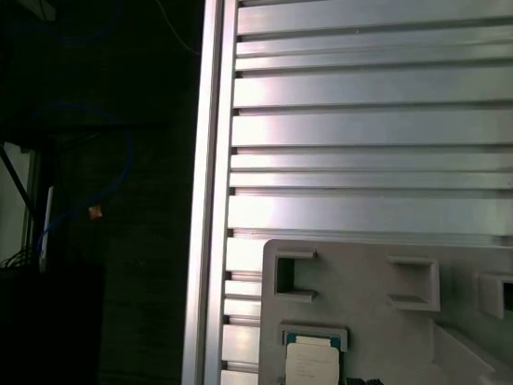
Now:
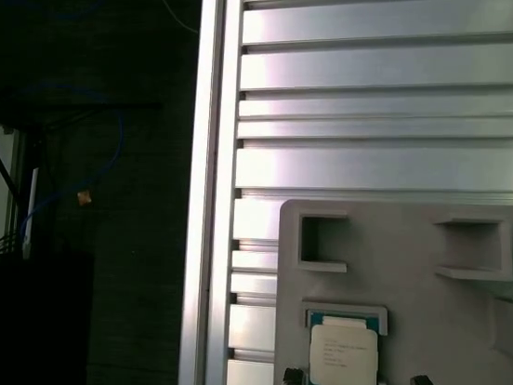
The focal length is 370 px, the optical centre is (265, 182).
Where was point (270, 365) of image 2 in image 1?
[256, 375]
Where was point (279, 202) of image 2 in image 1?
[264, 240]
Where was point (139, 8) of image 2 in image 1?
[148, 33]
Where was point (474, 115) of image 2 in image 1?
[426, 168]
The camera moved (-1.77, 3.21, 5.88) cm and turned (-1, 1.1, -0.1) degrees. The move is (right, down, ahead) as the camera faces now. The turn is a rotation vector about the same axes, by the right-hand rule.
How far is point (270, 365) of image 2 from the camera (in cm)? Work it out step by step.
Same point in image 1: (256, 375)
Lens distortion: small
Without the rotation = (256, 375) rotated by (1, -1.1, 0.1) degrees = (249, 367)
Shift in x = 249 - 270 = -21 px
Pixels from centre = 249 - 265 = -16 px
Depth = (focal length * move right - pixels from centre * move ahead) / shift = (370 * (-1.77) - (-16) * 5.88) / (-21) = (-654.9 - (-94.08)) / (-21) = -560.82 / (-21) = 26.7 cm
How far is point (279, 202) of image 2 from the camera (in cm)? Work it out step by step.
Same point in image 1: (264, 240)
Lens distortion: small
Without the rotation = (264, 240) rotated by (1, -1.1, 0.1) degrees = (257, 233)
Shift in y = 233 - 202 = 31 px
Pixels from centre = 233 - 182 = 51 px
Depth = (focal length * move down - pixels from centre * move ahead) / shift = (370 * 3.21 - 51 * 5.88) / 31 = (1187.7 - 299.88) / 31 = 887.82 / 31 = 28.6 cm
